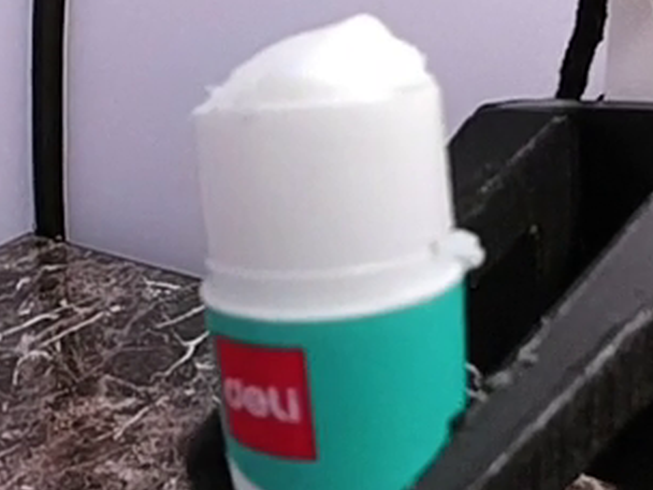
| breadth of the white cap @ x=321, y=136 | 2.0 cm |
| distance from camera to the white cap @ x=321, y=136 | 5.4 cm |
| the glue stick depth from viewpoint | 5.6 cm |
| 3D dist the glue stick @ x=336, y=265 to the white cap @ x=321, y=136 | 1.0 cm |
